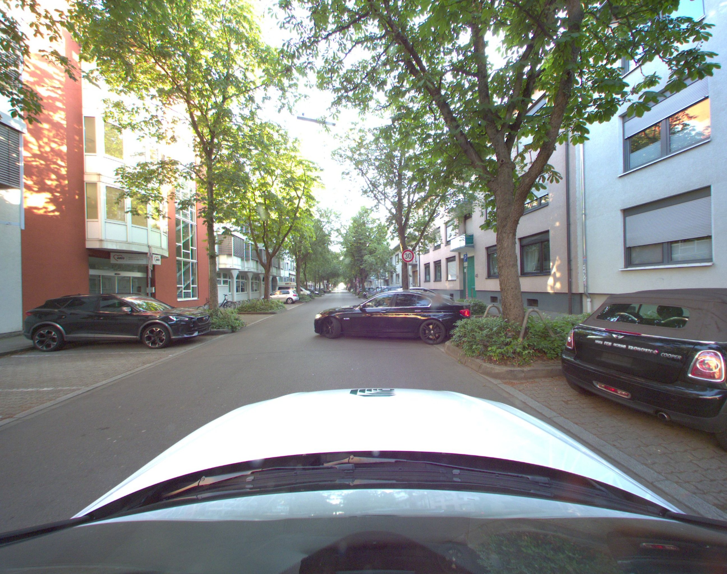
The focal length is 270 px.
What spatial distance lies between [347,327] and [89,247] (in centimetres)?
1240

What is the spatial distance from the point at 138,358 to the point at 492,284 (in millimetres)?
16297

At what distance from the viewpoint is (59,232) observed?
35.1ft

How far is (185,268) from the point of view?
20.0m

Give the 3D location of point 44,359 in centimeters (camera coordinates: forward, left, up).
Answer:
(656, 782, -176)

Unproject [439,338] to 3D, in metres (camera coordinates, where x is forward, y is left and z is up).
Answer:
(7.31, -1.91, -1.42)

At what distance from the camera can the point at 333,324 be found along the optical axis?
8238 mm

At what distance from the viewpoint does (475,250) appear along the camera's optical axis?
18.2 meters

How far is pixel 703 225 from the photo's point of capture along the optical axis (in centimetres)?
690

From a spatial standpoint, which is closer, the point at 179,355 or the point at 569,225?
the point at 179,355

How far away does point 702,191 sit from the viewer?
686 centimetres

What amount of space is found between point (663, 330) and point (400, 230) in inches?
404

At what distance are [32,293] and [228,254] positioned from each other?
14624mm

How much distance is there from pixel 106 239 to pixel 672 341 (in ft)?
57.3

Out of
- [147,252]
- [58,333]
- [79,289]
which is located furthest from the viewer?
[147,252]

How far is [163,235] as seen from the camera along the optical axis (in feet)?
48.7

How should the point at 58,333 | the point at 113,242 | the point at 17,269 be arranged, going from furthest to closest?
1. the point at 113,242
2. the point at 17,269
3. the point at 58,333

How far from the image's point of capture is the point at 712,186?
259 inches

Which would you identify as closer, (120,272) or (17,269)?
(17,269)

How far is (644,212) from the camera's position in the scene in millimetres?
8203

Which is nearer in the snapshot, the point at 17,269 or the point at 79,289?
the point at 17,269

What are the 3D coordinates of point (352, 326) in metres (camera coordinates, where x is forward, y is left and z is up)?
(8.05, 0.48, -1.20)

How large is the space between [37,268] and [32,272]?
0.75 feet
